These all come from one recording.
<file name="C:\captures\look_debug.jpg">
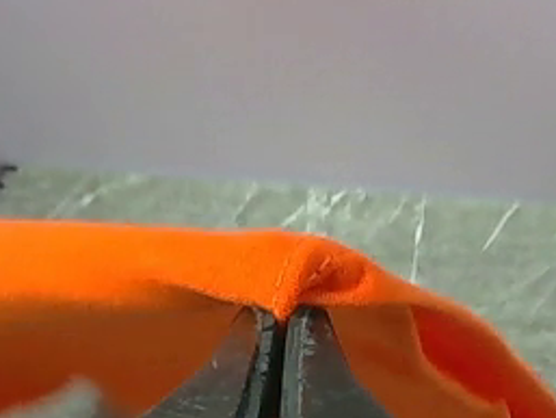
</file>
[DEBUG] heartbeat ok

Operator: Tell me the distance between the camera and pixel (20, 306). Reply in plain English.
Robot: The camera is separated from pixel (20, 306) by 0.166 metres.
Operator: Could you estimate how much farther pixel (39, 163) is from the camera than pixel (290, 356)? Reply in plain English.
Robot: Taking pixel (290, 356) as the reference, pixel (39, 163) is farther away by 0.966 metres.
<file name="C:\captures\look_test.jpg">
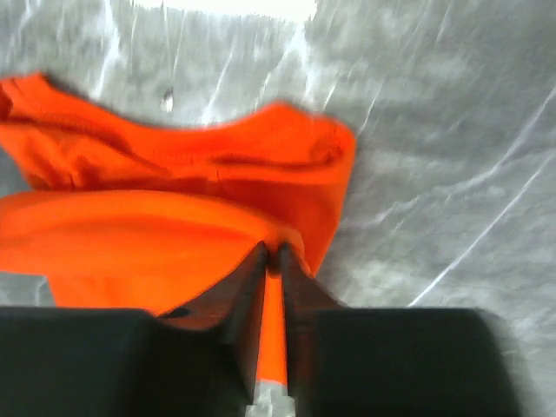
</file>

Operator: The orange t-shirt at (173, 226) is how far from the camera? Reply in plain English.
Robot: From the look of it, the orange t-shirt at (173, 226) is 0.184 metres from the camera.
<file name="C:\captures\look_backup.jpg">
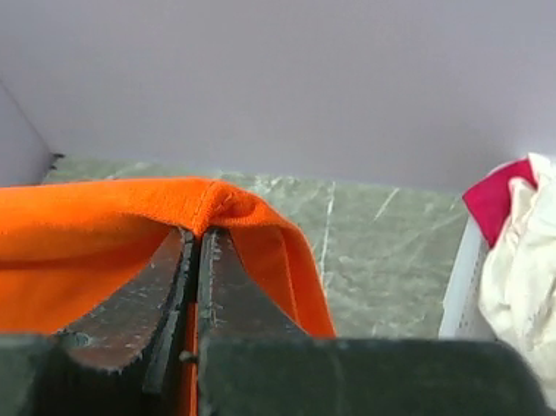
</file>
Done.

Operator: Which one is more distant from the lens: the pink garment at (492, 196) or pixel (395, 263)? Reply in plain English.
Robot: Between pixel (395, 263) and the pink garment at (492, 196), the one that lies farther from the camera is pixel (395, 263).
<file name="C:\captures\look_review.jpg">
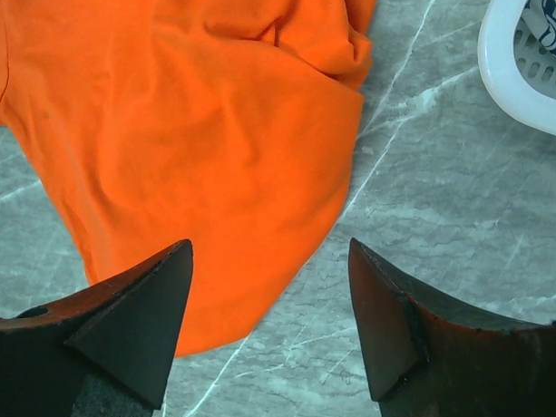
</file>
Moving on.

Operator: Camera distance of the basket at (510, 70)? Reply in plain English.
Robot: The camera is separated from the basket at (510, 70) by 0.152 metres.
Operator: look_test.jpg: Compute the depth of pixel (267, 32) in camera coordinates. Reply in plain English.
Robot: The camera is separated from pixel (267, 32) by 0.180 metres.
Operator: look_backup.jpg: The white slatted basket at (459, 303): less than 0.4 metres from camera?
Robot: No.
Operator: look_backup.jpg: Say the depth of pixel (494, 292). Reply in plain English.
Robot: The distance from the camera to pixel (494, 292) is 0.609 metres.
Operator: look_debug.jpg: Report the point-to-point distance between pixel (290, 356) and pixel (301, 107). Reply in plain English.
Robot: The segment joining pixel (290, 356) and pixel (301, 107) has a length of 0.712 metres.
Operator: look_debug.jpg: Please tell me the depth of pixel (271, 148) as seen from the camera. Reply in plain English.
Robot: From the lens, pixel (271, 148) is about 0.883 metres away.
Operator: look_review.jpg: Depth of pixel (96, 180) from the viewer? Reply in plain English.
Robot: From where the picture was taken, pixel (96, 180) is about 0.295 metres away.
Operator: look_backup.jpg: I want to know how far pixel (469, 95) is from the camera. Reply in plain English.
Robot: The camera sees pixel (469, 95) at a depth of 0.663 metres.
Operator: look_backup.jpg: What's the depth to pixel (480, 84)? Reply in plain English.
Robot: From the look of it, pixel (480, 84) is 0.644 metres from the camera.
